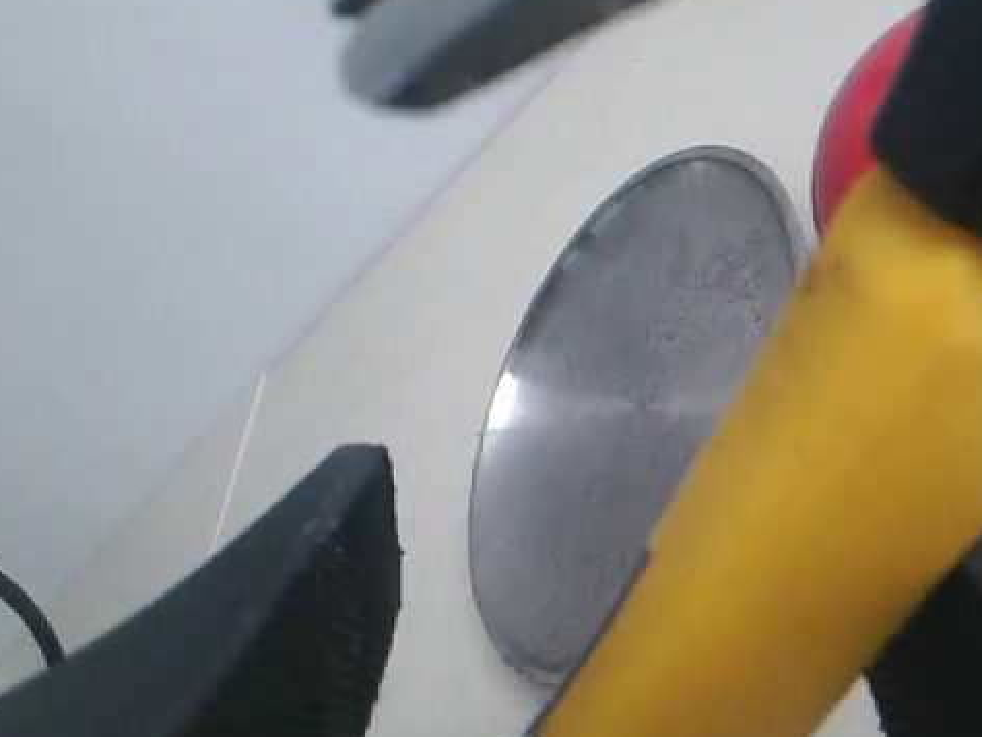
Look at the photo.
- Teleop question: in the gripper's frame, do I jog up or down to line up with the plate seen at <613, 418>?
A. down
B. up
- A.
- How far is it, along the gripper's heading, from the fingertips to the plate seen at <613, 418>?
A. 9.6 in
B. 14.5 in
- A.
